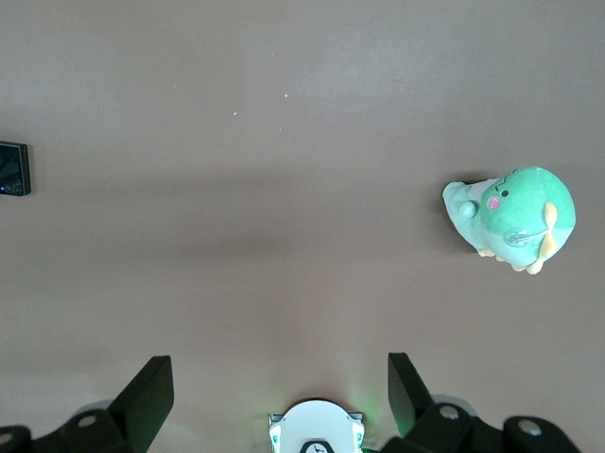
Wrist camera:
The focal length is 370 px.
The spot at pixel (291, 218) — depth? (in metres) I'd estimate 0.603 m.
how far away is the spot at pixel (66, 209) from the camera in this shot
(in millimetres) About 605 mm from the camera.
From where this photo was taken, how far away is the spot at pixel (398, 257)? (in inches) Looks like 24.4 in.
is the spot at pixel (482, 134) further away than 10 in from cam yes
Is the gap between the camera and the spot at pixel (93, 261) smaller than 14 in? no
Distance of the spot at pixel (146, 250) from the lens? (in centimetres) Somewhere near 62.3 cm.
